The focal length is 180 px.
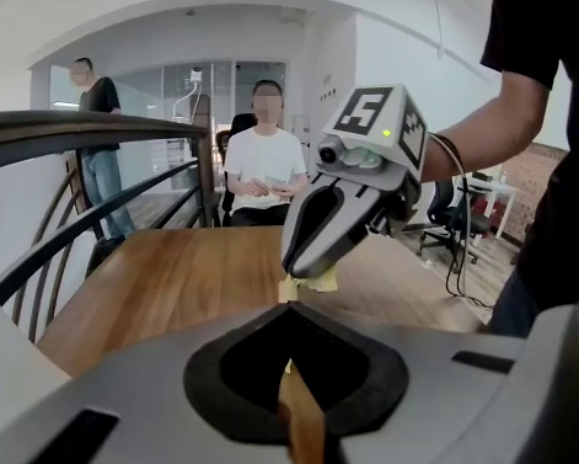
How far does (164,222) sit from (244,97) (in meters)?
3.113

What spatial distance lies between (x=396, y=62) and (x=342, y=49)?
51.9 centimetres

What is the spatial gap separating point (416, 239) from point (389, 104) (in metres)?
1.925

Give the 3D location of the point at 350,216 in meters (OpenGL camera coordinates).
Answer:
(0.051, 0.013, -0.150)

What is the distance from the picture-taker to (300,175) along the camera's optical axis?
1106mm

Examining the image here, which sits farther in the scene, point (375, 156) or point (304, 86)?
point (304, 86)

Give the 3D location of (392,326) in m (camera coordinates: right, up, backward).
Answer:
(0.045, -0.042, -0.072)

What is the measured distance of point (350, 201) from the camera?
156mm

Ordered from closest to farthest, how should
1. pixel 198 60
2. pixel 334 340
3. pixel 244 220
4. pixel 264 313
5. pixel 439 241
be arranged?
pixel 334 340, pixel 264 313, pixel 244 220, pixel 439 241, pixel 198 60

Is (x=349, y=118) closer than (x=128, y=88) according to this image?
Yes

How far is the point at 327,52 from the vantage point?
57.24 inches

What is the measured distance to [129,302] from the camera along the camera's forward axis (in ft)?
0.676

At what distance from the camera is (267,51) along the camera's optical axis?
2.192 metres

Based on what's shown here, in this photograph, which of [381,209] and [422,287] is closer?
[381,209]

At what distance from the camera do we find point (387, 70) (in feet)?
3.531

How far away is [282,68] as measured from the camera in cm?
247.4

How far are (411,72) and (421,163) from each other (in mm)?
1806

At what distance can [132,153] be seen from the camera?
8.794 feet

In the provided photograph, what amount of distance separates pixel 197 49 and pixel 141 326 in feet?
12.744

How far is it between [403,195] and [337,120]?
9.9 cm

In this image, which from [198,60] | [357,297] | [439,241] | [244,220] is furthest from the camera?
[198,60]

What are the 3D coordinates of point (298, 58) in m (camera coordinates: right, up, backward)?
(0.165, 2.839, -2.275)

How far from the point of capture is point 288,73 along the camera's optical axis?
2379 millimetres
